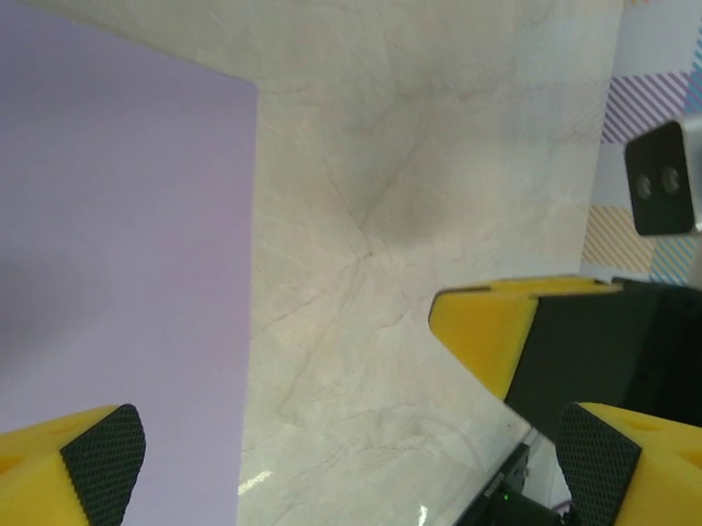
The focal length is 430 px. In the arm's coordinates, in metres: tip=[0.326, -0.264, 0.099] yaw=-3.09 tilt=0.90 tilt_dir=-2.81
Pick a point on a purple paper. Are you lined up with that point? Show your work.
Purple paper: pixel (127, 139)
Where the gripper would land if lowered vertically: (160, 335)
Error right in the image ≈ -0.004 m
Error up in the image ≈ 0.062 m
Image right, in the arm's axes = (cos(yaw), sin(yaw)) = (cos(-3.09), sin(-3.09)) = (-0.999, -0.052)
Image up, in the arm's axes = (-sin(yaw), cos(yaw)) = (0.052, -0.999)
Move = error right × image right + error up × image up = -0.004 × (-0.999, -0.052) + 0.062 × (0.052, -0.999) = (0.007, -0.062) m
Goal = tip + move = (0.326, -0.264) + (0.007, -0.062) = (0.333, -0.326) m
Length of the move = √(0.007² + (-0.062)²) = 0.062 m
Lined up (within 0.02 m)? 0.062 ≥ 0.02, so no
